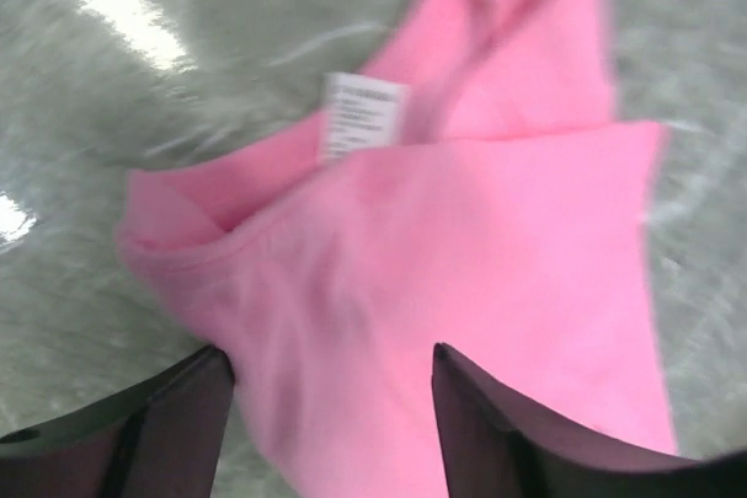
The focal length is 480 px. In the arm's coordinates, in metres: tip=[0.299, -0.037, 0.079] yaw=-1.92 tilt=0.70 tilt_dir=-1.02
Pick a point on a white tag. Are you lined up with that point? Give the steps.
White tag: at (362, 103)
Spot straight below the gripper: (275, 295)
Gap right in the picture: about 0.037 m
Gap up in the picture: about 0.074 m
Picture right, in the arm's axes = (cos(yaw), sin(yaw)) = (cos(-1.92), sin(-1.92)) = (-0.342, -0.940)
Picture up, in the arm's axes = (-sin(yaw), cos(yaw)) = (0.940, -0.342)
Move = gap right * picture right + gap up * picture up = 0.037 * (-0.342, -0.940) + 0.074 * (0.940, -0.342) = (0.057, -0.060) m
New position = tip + move = (0.299, -0.037) + (0.057, -0.060) = (0.356, -0.097) m
Length of the move = sqrt(0.057^2 + (-0.060)^2) = 0.083 m
Lined up (within 0.02 m)? 0.083 >= 0.02, so no
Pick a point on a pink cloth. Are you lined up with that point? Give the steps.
Pink cloth: at (485, 236)
Spot straight below the gripper: (275, 295)
Gap right in the picture: about 0.105 m
Gap up in the picture: about 0.015 m
Picture right, in the arm's axes = (cos(yaw), sin(yaw)) = (cos(-1.92), sin(-1.92)) = (-0.342, -0.940)
Picture up, in the arm's axes = (-sin(yaw), cos(yaw)) = (0.940, -0.342)
Move = gap right * picture right + gap up * picture up = 0.105 * (-0.342, -0.940) + 0.015 * (0.940, -0.342) = (-0.022, -0.104) m
New position = tip + move = (0.299, -0.037) + (-0.022, -0.104) = (0.277, -0.141) m
Length of the move = sqrt((-0.022)^2 + (-0.104)^2) = 0.106 m
Lined up (within 0.02 m)? 0.106 >= 0.02, so no
